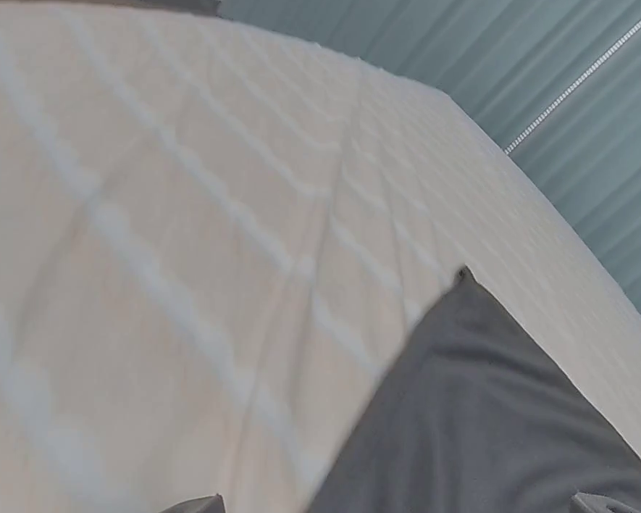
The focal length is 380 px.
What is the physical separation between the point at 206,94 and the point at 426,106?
2.233 ft

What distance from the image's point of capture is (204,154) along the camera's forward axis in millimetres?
267

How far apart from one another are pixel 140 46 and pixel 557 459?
1.676 feet

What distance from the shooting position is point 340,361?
204 millimetres

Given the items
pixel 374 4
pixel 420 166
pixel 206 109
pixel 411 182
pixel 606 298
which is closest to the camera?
pixel 206 109

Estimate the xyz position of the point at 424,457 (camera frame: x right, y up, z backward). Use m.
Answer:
(0.054, -0.108, -0.179)

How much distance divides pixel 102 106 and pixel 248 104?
0.144 m

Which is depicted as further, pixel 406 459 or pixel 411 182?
pixel 411 182

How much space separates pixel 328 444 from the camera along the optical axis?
166mm

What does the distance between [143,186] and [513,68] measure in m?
1.535

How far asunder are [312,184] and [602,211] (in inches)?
57.74

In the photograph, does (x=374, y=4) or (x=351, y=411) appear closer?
(x=351, y=411)

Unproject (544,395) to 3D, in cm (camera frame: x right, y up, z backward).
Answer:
(20.0, -12.2, -28.3)

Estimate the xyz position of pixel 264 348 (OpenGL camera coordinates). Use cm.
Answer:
(-2.9, -4.5, -18.4)

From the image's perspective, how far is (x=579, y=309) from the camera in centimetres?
53.8

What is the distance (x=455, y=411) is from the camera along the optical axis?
21.4 centimetres

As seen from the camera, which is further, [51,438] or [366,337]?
[366,337]

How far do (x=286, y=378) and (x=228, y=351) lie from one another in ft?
0.102

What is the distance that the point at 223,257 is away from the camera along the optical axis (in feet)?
0.693

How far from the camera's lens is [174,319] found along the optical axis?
6.68 inches

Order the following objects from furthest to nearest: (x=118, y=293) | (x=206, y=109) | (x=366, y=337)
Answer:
(x=206, y=109), (x=366, y=337), (x=118, y=293)

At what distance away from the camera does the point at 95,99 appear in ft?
0.802

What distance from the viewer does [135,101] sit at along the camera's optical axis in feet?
0.873
